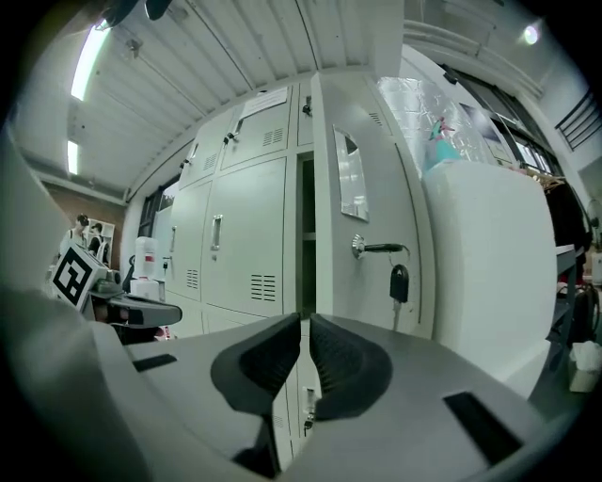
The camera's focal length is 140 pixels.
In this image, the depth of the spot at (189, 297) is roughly 408 mm.
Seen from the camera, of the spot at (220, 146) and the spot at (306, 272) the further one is the spot at (220, 146).
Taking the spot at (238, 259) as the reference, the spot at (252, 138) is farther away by 63 mm.
